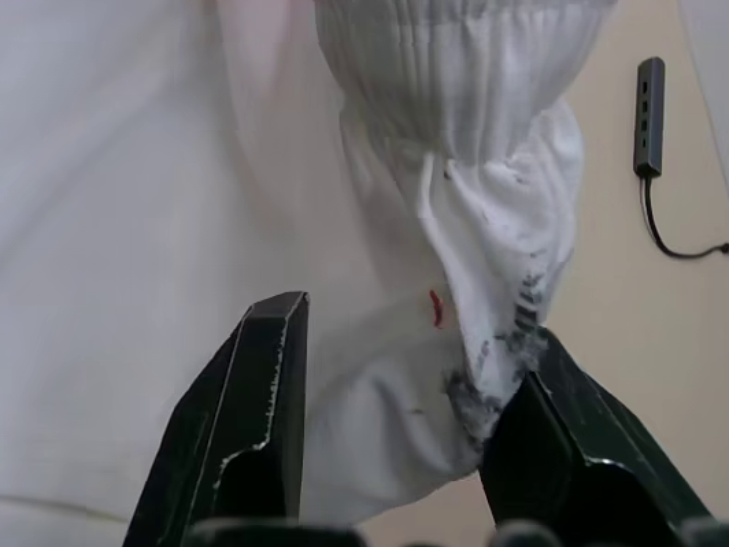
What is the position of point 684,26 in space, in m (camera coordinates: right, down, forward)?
(0.321, -0.248, 0.554)

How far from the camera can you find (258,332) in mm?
75

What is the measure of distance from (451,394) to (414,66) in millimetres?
43

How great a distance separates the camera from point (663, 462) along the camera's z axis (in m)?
0.064

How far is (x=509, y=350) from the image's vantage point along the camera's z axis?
0.225 ft

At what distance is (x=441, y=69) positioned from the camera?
7.0cm

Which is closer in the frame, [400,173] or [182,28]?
[400,173]

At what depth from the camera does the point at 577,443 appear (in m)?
0.062

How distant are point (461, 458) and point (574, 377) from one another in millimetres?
19

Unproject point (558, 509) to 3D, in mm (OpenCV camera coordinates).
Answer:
(22, 27, 62)

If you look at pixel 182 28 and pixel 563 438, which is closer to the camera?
pixel 563 438

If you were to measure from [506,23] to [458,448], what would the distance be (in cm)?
5.6

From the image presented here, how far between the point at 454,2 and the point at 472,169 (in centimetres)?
2.1

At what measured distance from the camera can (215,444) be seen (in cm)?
6.0

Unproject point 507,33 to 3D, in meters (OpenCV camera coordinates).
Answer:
(0.018, -0.030, 0.068)

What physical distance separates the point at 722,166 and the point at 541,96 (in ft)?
1.930

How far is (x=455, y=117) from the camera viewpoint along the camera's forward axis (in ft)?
0.240

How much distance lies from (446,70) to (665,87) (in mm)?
560

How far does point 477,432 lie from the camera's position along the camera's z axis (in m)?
0.071

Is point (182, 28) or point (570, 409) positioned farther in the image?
point (182, 28)

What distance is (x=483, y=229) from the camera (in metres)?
0.072
